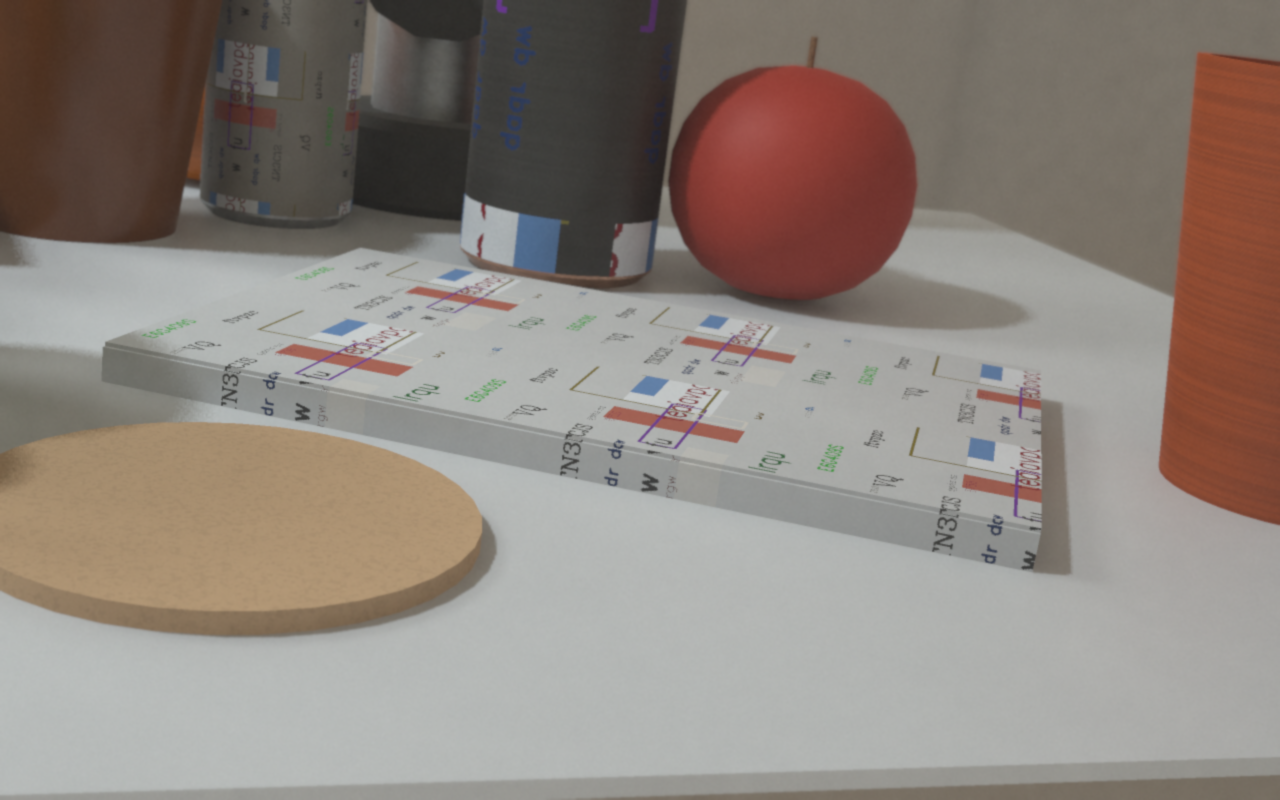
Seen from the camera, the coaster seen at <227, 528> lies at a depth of 273 millimetres.
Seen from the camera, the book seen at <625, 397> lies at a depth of 365 millimetres.
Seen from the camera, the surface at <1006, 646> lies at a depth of 277 millimetres.
